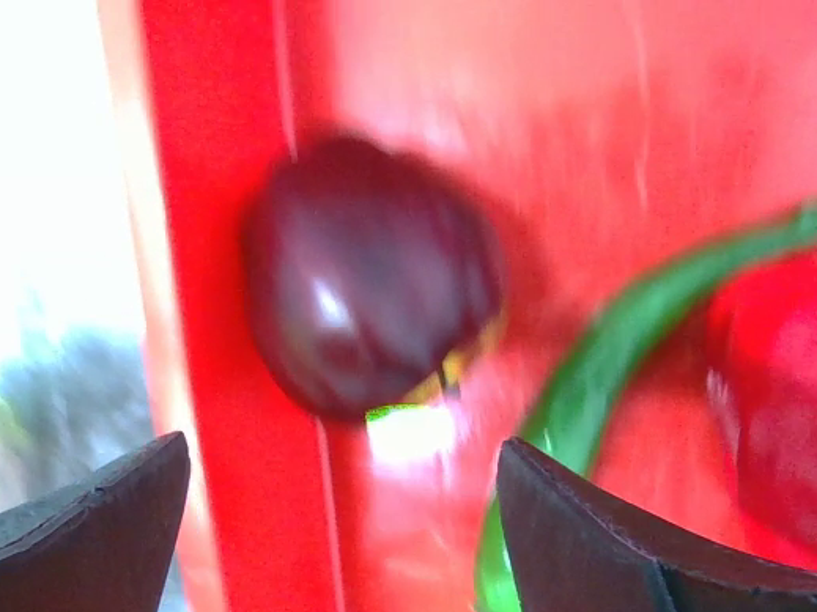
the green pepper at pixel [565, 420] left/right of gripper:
right
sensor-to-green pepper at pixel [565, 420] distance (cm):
19.0
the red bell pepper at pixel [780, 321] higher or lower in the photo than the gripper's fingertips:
higher
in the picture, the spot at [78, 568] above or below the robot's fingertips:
below
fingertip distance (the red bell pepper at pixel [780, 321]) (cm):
10.8
